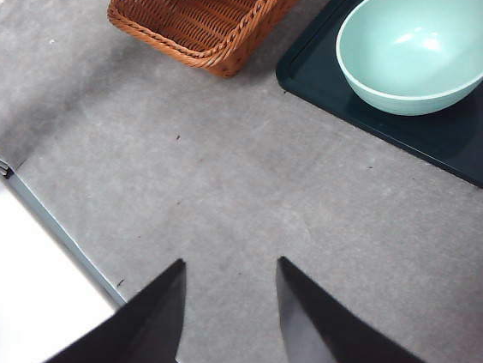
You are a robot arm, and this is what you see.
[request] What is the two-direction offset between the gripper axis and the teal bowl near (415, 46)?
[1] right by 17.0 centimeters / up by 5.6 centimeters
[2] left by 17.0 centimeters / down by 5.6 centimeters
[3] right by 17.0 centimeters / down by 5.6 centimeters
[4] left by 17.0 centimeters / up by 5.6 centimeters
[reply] [1]
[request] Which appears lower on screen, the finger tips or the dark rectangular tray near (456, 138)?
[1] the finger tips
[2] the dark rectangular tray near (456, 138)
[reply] [1]
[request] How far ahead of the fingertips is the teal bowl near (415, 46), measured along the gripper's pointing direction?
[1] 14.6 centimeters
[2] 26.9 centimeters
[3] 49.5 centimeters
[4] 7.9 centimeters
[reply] [2]
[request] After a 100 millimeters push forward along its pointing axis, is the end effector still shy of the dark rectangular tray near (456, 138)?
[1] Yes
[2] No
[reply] [1]
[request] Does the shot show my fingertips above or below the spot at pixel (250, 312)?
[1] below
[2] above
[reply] [2]
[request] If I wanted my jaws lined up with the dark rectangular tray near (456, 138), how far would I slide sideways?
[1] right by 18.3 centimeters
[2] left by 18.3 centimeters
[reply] [1]
